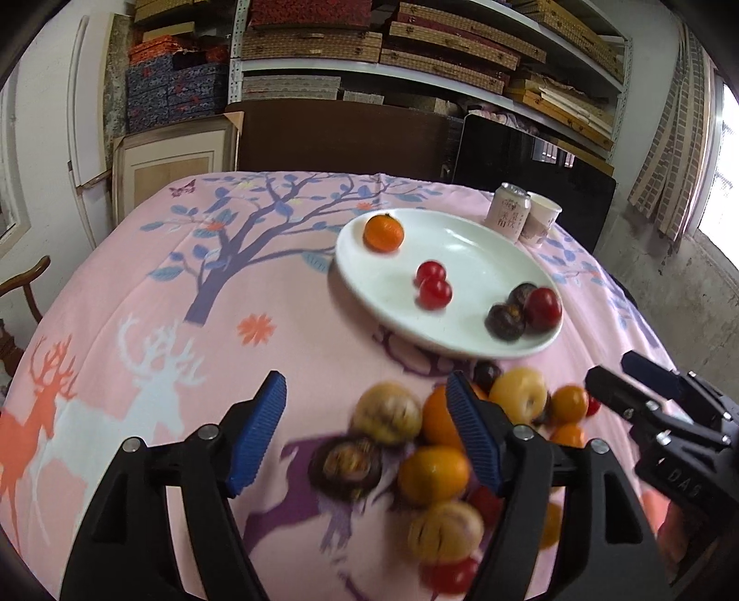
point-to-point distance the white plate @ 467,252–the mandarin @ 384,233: 13.1 centimeters
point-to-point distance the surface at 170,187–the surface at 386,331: 52.9 centimeters
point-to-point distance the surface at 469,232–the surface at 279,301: 27.8 centimeters
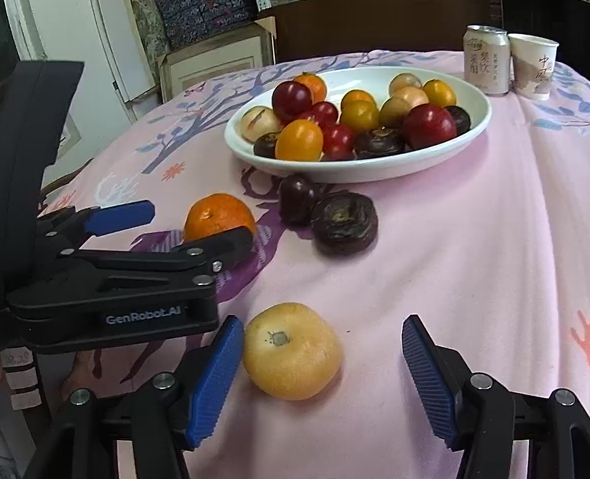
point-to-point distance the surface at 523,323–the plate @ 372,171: 12.8 centimeters
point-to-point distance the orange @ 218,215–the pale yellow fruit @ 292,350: 9.8 centimeters
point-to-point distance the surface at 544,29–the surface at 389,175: 103.9 centimeters
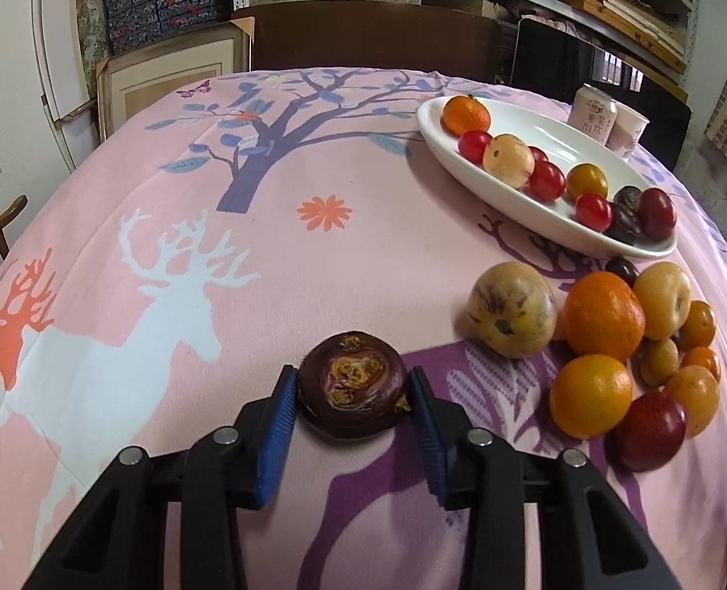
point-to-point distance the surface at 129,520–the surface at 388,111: 37.5 centimeters
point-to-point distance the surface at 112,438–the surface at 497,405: 16.5 centimeters
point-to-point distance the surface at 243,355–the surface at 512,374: 12.1 centimeters
